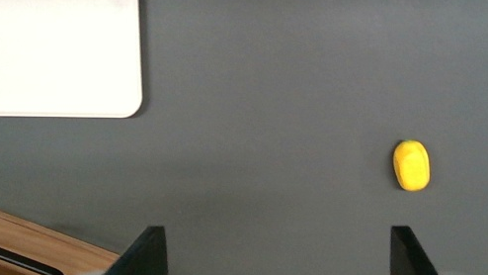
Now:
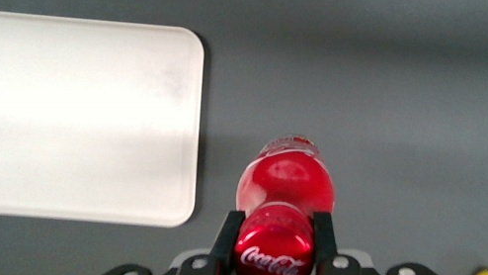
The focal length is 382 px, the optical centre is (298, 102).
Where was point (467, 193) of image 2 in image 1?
[381, 73]
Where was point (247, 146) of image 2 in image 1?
[182, 44]
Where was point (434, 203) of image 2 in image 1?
[351, 84]
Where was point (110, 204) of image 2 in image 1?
[72, 103]
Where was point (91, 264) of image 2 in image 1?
[62, 157]
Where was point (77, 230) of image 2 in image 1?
[48, 128]
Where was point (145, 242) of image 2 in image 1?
[105, 135]
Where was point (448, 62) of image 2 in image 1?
out of view
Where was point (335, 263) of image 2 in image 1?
on the gripper
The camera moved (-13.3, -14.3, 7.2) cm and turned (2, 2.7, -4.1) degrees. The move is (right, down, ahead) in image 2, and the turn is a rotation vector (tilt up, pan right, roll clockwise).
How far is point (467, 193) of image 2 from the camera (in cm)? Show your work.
Match in image 1: (381, 73)
Lens distortion: small
Corrected for the turn = (381, 73) rotated by (-2, -2.7, 4.1) degrees = (364, 92)
Disparity in x = 364 - 467 = -103 px
Pixels from centre = 364 - 298 = 66 px
Depth = (focal length · move right - pixels from centre · move ahead) / disparity = (382 · (-13.3) - 66 · 7.2) / (-103) = (-5080.6 - 475.2) / (-103) = -5555.8 / (-103) = 53.9 cm
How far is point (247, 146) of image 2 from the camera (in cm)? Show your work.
Match in image 1: (182, 44)
Lens distortion: small
Corrected for the turn = (182, 44) rotated by (-2, -2.7, 4.1) degrees = (167, 48)
Disparity in y = 48 - 146 = -98 px
Pixels from centre = 48 - 102 = -54 px
Depth = (focal length · move down - pixels from centre · move ahead) / disparity = (382 · (-14.3) - (-54) · 7.2) / (-98) = (-5462.6 - (-388.8)) / (-98) = -5073.8 / (-98) = 51.8 cm
